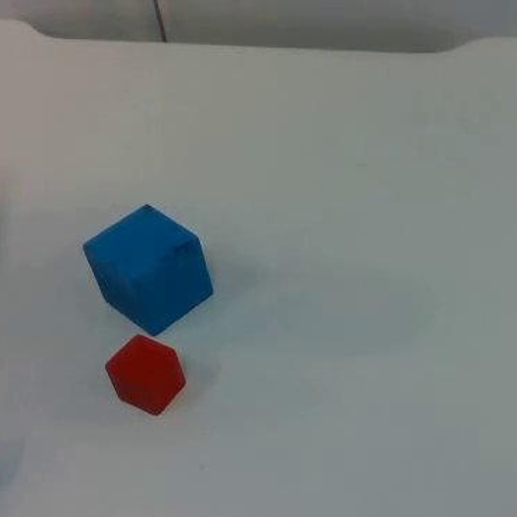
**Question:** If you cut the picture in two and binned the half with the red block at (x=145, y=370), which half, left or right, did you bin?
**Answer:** Left.

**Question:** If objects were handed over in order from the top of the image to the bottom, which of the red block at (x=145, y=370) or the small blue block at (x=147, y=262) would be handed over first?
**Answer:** The small blue block.

